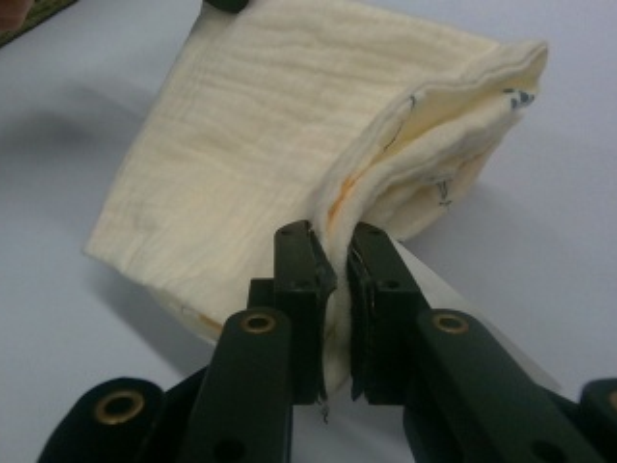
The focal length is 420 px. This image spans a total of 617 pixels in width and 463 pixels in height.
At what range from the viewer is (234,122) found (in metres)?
0.167

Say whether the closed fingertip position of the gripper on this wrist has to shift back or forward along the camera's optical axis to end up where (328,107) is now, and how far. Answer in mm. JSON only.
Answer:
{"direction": "forward", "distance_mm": 46}

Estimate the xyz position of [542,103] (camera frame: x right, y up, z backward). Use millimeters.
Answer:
(122, 67, -224)

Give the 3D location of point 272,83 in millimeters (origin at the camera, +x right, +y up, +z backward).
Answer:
(-14, 59, -166)

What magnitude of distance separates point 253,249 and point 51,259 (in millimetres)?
132

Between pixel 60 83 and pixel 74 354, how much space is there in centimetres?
20.1

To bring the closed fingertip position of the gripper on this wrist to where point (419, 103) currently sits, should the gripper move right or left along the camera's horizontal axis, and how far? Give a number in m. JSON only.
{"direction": "right", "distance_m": 0.026}

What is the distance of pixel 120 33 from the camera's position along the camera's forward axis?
0.308 metres

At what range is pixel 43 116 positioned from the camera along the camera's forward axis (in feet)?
0.871

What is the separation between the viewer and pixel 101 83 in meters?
0.277

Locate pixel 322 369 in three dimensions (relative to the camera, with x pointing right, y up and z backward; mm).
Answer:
(3, -27, -82)

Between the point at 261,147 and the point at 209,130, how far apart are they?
0.024 m

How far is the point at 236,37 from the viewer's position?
17.5 cm

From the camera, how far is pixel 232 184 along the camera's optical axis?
0.523 feet

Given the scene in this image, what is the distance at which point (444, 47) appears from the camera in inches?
5.65

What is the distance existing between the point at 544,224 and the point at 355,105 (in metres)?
0.101

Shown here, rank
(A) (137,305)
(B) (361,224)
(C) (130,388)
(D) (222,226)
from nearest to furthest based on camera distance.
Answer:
(C) (130,388), (B) (361,224), (D) (222,226), (A) (137,305)

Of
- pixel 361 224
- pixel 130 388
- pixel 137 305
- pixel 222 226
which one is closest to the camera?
pixel 130 388

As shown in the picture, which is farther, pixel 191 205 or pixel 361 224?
pixel 191 205

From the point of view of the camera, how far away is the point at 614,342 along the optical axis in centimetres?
15.7

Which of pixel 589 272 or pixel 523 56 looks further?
pixel 589 272

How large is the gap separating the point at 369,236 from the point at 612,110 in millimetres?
191

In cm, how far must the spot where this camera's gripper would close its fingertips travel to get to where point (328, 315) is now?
2.6

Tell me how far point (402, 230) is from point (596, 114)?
0.482 ft

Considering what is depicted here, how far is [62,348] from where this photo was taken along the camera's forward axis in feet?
0.587

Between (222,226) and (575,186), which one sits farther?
(575,186)

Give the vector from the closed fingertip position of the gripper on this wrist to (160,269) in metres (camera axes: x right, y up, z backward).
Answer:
(-0.056, -0.005, -0.032)
